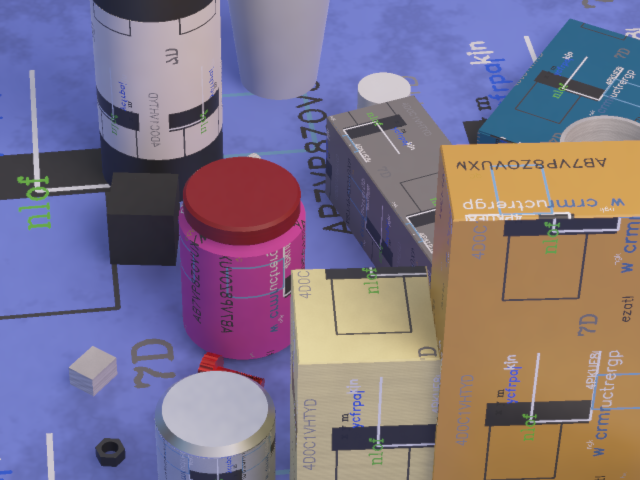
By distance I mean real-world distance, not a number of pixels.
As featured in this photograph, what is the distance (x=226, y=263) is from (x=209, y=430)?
0.180 m

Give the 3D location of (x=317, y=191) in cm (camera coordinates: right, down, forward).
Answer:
(-0.2, -3.5, 141.2)

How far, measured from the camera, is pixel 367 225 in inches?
52.86

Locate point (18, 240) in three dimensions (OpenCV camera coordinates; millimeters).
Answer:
(-209, 0, 1366)

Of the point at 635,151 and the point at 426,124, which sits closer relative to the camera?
the point at 635,151

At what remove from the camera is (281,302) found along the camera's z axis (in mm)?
1251

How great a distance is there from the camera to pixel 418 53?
1.543 metres

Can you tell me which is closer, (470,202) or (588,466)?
(470,202)

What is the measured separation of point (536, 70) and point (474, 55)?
0.216ft

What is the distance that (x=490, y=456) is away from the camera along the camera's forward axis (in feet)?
3.318

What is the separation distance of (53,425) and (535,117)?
1.453 ft

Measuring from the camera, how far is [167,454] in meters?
1.068

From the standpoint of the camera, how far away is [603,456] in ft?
3.334

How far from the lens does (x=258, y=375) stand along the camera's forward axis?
1268mm

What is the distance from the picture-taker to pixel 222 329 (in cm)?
125.6

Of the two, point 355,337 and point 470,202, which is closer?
point 470,202

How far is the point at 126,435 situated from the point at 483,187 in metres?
0.389
